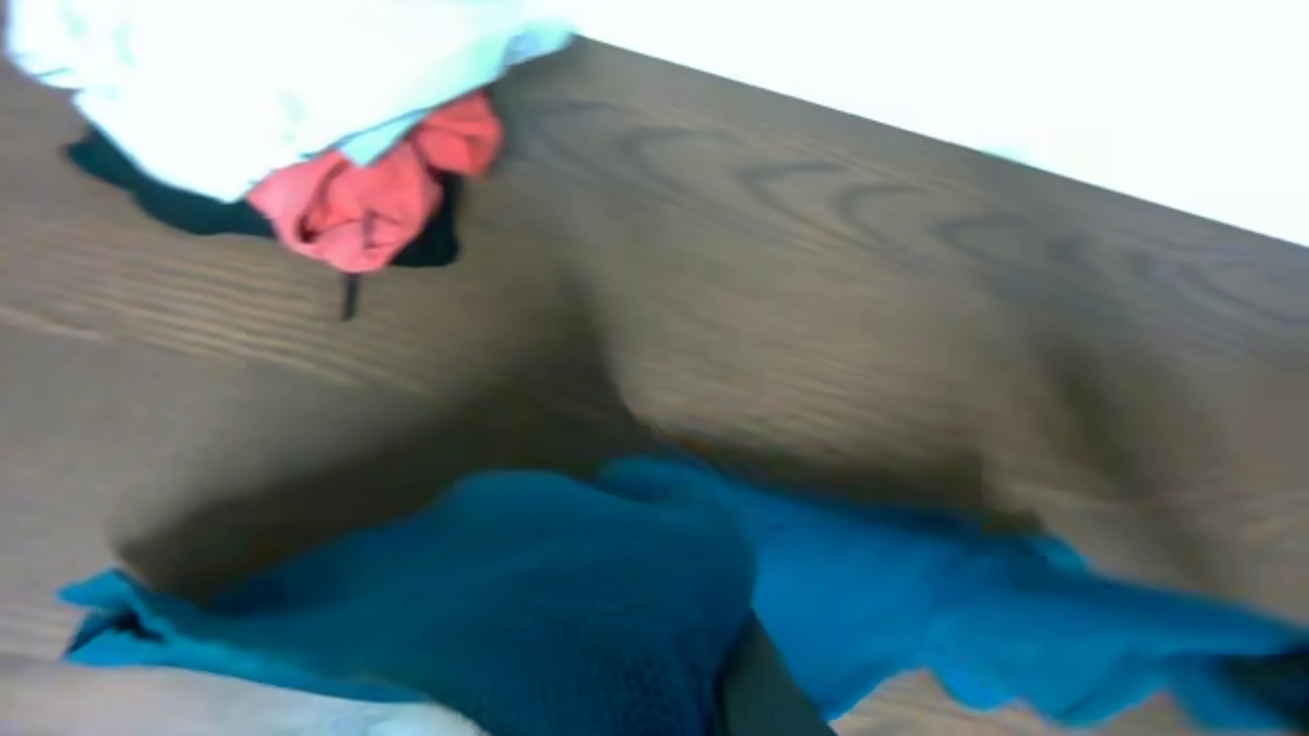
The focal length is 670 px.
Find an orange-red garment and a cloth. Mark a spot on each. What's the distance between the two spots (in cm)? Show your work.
Orange-red garment: pixel (348, 211), depth ≈ 39.8 cm
Cloth: pixel (271, 78), depth ≈ 35.0 cm
Gap across the image ≈ 6.3 cm
Depth gap = 39.8 − 35.0 = 4.8 cm
Straight-line distance = √(gap across the image² + depth gap²) = √(6.3² + 4.8²) = 7.9 cm
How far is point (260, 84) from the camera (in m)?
0.349
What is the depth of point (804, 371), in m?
0.550
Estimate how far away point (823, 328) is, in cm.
56.5
